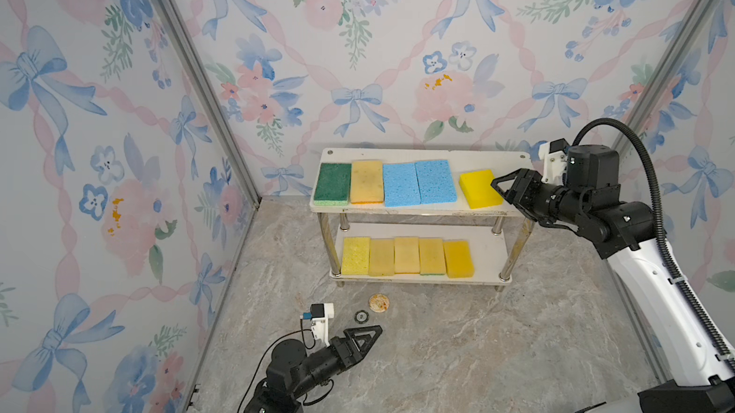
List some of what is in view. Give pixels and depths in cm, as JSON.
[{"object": "yellow green-backed sponge", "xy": [431, 250], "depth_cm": 98.9}, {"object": "yellow orange-backed sponge", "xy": [406, 262], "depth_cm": 96.3}, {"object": "green scouring sponge", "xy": [333, 182], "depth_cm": 74.9}, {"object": "pale yellow centre sponge", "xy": [382, 251], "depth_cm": 99.1}, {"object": "bright yellow cellulose sponge", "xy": [356, 259], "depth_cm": 97.6}, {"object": "pale yellow sponge under stack", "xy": [366, 186], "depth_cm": 74.4}]
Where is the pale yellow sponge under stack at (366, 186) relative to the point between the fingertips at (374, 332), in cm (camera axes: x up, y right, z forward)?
31.2, -1.6, -0.8
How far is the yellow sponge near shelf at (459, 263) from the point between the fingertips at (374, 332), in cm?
33.0
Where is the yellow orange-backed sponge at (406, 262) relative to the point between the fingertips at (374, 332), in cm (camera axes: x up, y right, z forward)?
13.5, 7.2, 21.1
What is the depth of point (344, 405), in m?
0.813
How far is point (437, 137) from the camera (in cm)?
108.6
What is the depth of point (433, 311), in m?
0.962
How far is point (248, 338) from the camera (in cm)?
91.5
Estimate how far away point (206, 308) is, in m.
0.971
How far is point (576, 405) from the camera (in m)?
0.811
